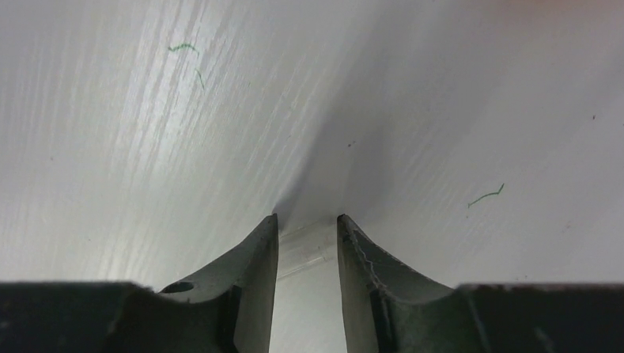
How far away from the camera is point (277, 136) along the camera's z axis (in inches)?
5.38

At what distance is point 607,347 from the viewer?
0.03m

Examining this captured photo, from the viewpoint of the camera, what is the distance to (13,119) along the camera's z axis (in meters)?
0.13

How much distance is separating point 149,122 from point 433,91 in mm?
110

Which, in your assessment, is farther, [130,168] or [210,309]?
[130,168]

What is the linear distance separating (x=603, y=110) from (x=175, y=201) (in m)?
0.18

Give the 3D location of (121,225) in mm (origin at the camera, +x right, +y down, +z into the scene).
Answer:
(-86, 22, 153)

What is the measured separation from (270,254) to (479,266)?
10.2cm

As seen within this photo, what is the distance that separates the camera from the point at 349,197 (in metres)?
0.15

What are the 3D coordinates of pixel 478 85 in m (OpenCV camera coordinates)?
(0.063, -0.034, 0.129)

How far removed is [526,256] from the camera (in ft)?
0.52

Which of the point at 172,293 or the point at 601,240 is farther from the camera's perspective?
the point at 601,240

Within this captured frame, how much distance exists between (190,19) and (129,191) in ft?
0.25

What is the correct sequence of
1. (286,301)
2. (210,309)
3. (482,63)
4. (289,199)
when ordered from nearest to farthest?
(210,309), (482,63), (289,199), (286,301)

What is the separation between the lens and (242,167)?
14.2cm

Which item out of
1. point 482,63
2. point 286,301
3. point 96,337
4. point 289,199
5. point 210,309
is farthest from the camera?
point 286,301

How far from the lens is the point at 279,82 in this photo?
129mm

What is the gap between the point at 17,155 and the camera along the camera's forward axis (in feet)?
0.46

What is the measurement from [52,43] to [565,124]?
7.72 inches

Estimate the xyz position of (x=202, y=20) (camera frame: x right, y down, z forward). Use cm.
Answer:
(-3.8, -5.5, 12.1)

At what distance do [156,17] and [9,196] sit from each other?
0.10 m

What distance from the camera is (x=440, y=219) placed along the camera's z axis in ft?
0.49
